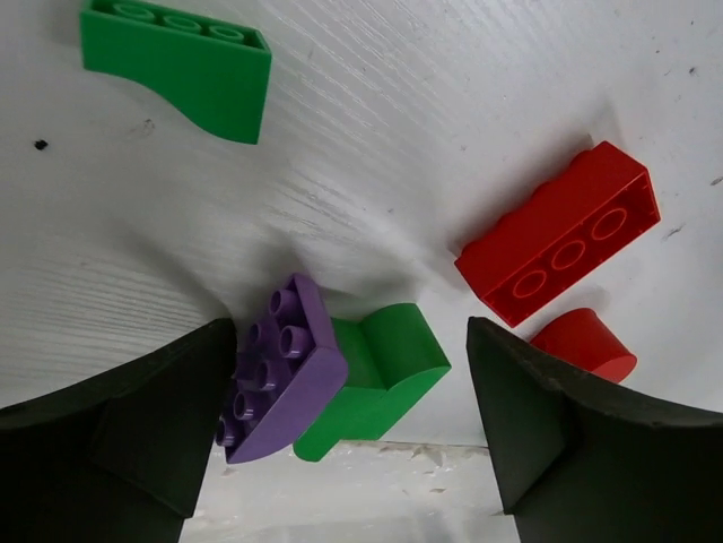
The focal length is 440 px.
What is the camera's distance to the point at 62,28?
0.082m

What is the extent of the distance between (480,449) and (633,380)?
12.8 centimetres

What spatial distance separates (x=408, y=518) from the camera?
1.243 ft

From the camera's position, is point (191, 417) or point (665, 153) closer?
point (191, 417)

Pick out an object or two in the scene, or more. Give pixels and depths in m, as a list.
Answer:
- counter (453, 137): 0.128 m
- purple lego (276, 373): 0.128 m

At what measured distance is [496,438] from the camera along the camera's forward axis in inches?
4.64

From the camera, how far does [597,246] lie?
153mm

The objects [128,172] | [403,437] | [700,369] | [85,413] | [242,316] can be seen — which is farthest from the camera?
[700,369]

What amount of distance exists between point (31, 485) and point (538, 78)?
0.469 feet

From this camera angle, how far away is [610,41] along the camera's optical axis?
0.405 ft

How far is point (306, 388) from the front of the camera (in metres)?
0.127

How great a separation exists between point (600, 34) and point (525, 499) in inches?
4.81

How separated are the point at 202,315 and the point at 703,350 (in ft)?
1.223

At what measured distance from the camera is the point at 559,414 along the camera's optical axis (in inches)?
3.08

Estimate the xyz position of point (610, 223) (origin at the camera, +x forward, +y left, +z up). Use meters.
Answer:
(0.149, -0.084, 0.018)

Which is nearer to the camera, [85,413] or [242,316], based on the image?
[85,413]

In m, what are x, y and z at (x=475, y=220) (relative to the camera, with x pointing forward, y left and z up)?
(0.155, -0.039, 0.020)

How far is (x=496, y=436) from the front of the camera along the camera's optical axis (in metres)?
0.118
